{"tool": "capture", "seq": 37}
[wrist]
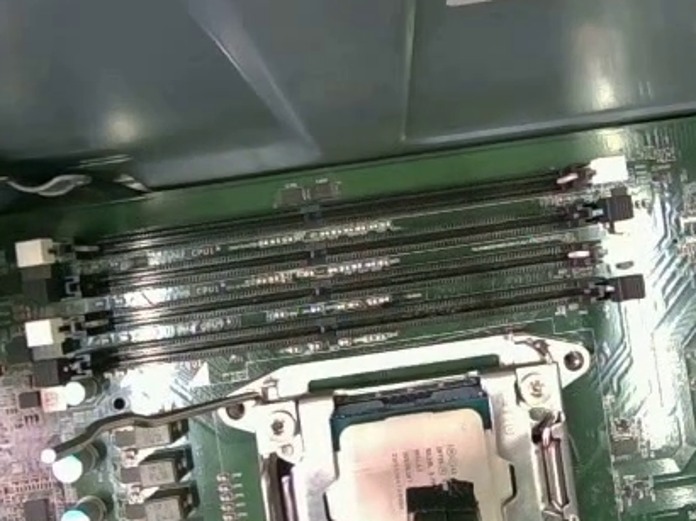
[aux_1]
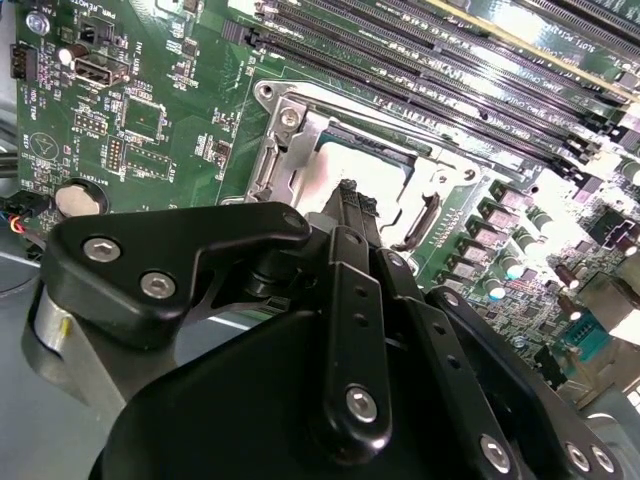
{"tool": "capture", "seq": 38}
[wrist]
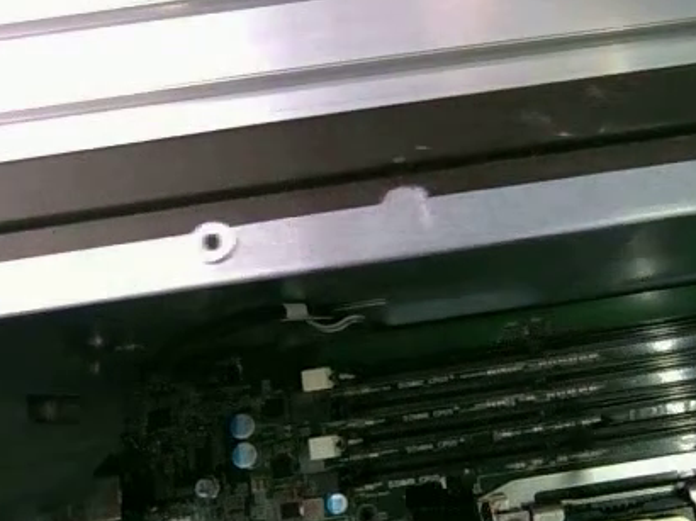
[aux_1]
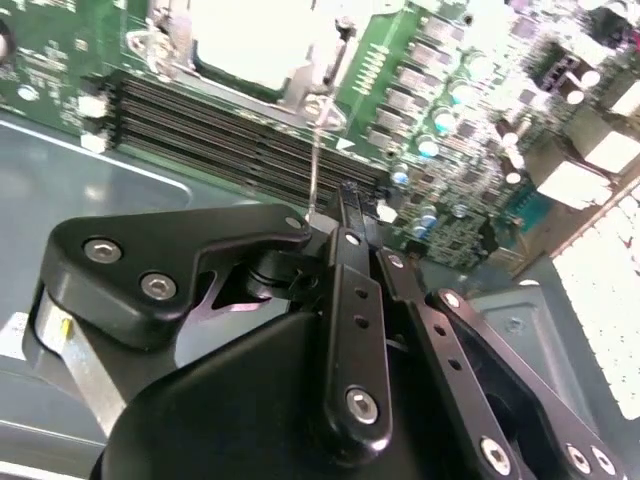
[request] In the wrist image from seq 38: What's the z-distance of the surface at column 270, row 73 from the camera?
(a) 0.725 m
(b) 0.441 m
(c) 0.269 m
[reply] c
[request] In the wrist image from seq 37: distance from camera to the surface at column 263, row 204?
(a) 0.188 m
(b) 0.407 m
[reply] a
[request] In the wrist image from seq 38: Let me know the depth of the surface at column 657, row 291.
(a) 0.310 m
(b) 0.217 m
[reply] b
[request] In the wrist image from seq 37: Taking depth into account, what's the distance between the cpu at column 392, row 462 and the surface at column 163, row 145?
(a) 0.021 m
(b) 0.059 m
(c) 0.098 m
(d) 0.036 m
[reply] c
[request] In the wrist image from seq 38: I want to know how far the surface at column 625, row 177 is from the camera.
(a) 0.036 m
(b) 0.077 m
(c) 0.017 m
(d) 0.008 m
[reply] b
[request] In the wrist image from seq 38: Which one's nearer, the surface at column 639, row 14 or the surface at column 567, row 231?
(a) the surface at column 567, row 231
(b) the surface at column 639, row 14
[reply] a
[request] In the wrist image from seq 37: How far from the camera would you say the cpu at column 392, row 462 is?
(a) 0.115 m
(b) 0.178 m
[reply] b
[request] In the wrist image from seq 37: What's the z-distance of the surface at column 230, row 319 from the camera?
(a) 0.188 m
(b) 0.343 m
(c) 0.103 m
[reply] a
